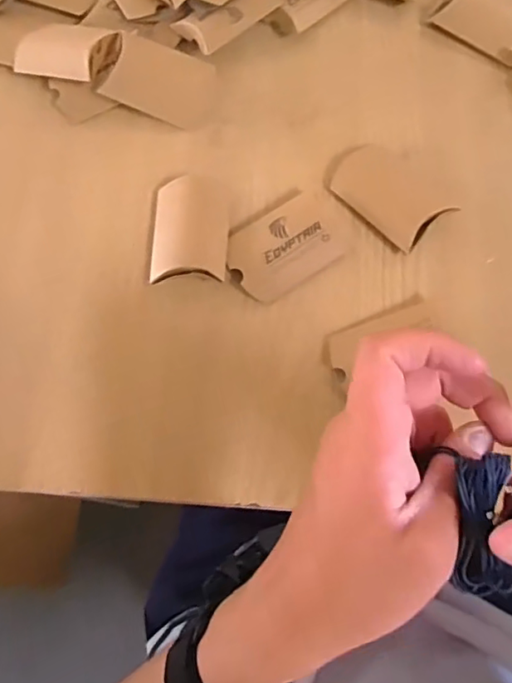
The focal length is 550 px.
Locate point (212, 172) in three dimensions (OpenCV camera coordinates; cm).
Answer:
(-3.4, -13.1, 42.8)

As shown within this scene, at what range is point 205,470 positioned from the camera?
0.36 m

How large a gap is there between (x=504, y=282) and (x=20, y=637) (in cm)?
79.9

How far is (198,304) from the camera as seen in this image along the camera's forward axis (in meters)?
0.40

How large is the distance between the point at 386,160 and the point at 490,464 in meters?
0.29

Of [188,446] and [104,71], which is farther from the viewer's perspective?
[104,71]

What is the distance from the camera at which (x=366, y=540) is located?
21.0 cm

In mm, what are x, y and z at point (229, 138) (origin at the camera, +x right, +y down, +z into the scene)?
(-21, -162, 439)

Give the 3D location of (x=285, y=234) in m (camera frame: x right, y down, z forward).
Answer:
(0.022, -0.078, 0.400)

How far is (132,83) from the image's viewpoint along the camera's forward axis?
44.5cm

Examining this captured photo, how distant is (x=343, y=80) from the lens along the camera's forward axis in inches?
18.03

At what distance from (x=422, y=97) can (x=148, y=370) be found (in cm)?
30.9

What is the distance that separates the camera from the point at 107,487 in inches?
13.97

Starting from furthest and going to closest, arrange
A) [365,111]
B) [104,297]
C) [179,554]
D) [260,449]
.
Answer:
1. [179,554]
2. [365,111]
3. [104,297]
4. [260,449]

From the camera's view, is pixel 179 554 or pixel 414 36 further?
pixel 179 554

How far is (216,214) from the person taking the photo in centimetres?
41.2

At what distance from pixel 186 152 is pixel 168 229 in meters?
0.07

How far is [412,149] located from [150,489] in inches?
12.67

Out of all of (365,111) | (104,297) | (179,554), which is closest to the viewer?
(104,297)

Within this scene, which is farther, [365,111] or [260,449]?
[365,111]

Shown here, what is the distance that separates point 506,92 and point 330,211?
182mm

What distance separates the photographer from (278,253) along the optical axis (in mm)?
397

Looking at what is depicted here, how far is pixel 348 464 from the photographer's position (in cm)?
22.0
